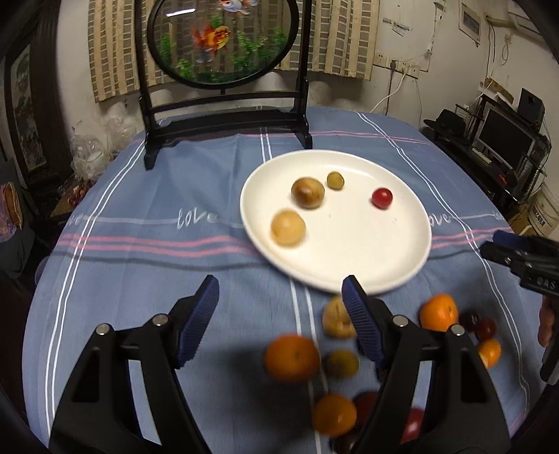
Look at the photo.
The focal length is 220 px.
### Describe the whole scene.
A table covered with a striped, patterned cloth holds a white oval dish with a few small round items in it, and more orange, red, dark and greenish ones lie nearby. Dark gripper fingers come in from the bottom, and part of another gripper shows at the right. Behind the table are a black stand with a round panel, a patterned curtain and some electronic equipment.

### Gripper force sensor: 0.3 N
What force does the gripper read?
The gripper force sensor reads 0.3 N.

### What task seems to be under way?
Putting round produce into a dish

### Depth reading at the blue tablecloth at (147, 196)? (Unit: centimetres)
30.7

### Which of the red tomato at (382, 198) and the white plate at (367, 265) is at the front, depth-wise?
white plate

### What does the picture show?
A robot's gripper fingers reach over a table with a striped cloth, a white oval dish and many small round fruit- or vegetable-like items.

